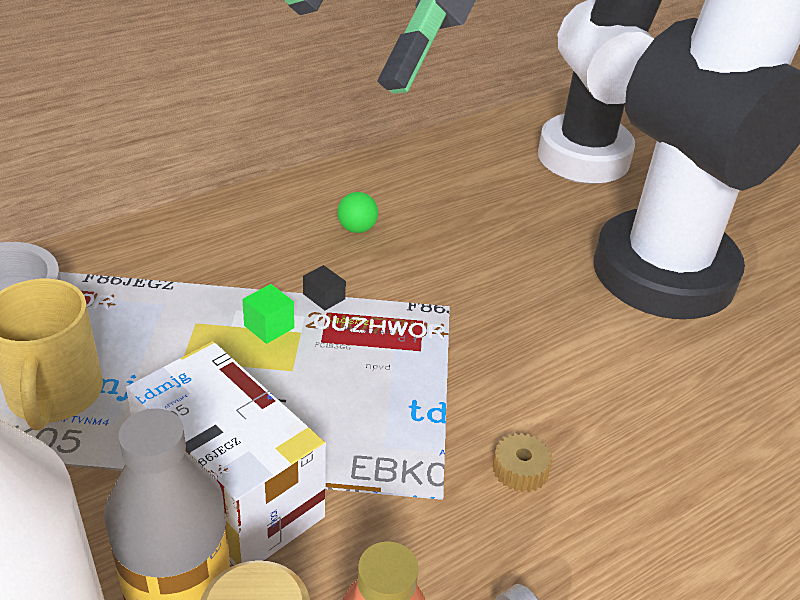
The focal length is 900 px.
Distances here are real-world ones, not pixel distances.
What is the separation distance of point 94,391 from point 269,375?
5.25 inches

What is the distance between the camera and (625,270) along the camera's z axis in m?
0.802

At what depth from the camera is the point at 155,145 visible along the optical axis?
2.518 meters

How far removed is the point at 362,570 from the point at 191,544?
0.282 feet

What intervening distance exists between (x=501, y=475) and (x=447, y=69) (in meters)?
2.508

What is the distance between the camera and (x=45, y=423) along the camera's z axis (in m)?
0.634

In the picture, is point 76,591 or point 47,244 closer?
point 76,591

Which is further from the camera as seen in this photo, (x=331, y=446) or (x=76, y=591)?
(x=331, y=446)

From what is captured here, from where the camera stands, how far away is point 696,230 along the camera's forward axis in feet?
2.537

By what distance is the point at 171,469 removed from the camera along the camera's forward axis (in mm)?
431

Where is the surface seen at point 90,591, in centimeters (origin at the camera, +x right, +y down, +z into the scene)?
(-12.8, 12.0, 37.0)

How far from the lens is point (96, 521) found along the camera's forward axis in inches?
23.95

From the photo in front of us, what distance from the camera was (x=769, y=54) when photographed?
674mm

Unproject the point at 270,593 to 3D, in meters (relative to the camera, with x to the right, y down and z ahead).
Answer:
(-0.062, 0.140, 0.427)

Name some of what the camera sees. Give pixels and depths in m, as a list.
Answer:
- ball [357, 212]: 0.849 m
- cube [268, 313]: 0.731 m

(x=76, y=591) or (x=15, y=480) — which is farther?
(x=76, y=591)

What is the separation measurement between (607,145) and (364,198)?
289 mm

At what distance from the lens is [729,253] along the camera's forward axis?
830 millimetres
